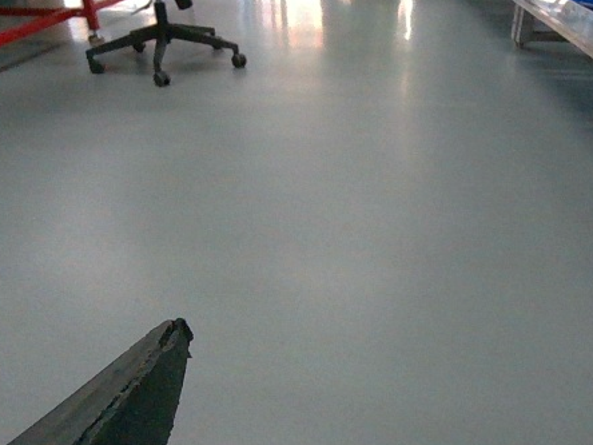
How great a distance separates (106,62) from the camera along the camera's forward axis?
2493 millimetres

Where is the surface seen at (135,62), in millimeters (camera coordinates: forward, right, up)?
(2480, -716, 722)

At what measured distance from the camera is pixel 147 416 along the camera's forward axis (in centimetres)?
9.0

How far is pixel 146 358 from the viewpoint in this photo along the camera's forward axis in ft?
0.296

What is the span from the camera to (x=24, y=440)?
3.01 inches

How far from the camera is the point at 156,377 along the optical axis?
92 mm

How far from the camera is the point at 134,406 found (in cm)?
8.6

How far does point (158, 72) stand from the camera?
212.4 cm

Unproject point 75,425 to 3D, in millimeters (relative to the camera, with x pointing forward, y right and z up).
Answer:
(77, -30, -28)

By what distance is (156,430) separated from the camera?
0.093m

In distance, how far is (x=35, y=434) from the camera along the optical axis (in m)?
0.077
